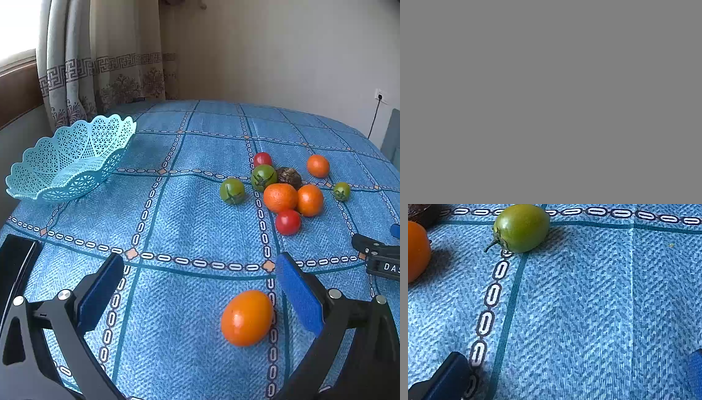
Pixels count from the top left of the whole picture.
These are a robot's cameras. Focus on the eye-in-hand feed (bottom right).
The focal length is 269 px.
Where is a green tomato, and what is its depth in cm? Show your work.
Location: (522, 228)
Opposite edges: (494, 222), (548, 234)
Apparent size = sqrt((548 - 494)**2 + (234 - 222)**2) = 55 px
Real size ~ 3.0 cm
Depth = focal length * real size / apparent size = 269 * 3.0 / 55 = 14.7 cm
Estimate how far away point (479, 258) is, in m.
0.149
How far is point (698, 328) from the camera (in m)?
0.119
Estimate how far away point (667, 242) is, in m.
0.153
